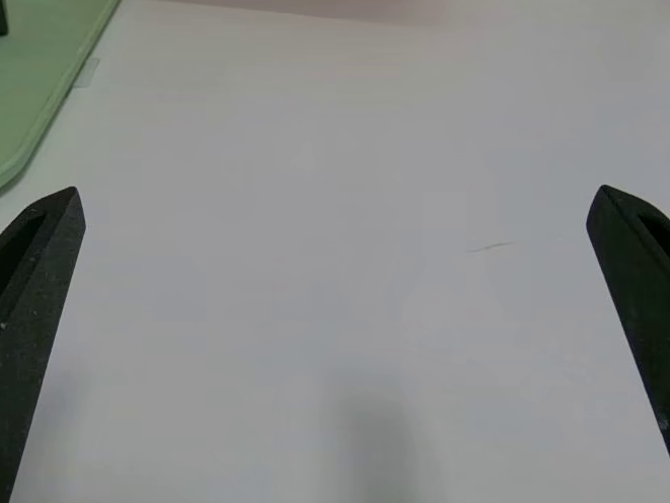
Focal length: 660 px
[INFO] the surface at (40,141) distance from lens (inches): 11.0
[INFO] the surface at (152,363) vs the surface at (156,196) nearer: surface at (152,363)
[INFO] the surface at (99,378) depth estimate (inches): 7.9
[INFO] the surface at (271,328)–the surface at (99,378) distance (inches): 2.3
